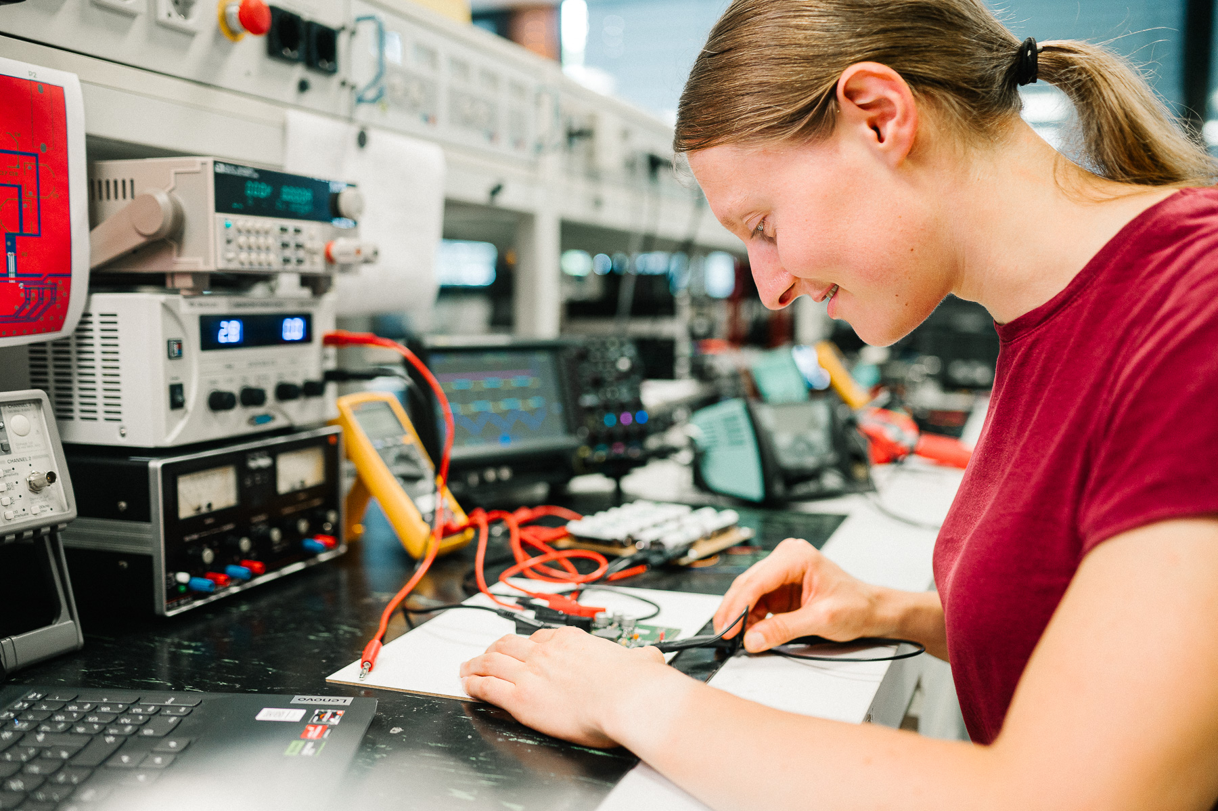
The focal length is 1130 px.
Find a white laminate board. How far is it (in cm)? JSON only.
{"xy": [482, 629], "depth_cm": 88.5}
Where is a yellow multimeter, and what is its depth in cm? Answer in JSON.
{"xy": [392, 472], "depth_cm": 109.1}
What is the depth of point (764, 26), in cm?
73.6
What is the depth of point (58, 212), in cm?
86.3
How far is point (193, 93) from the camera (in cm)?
98.4
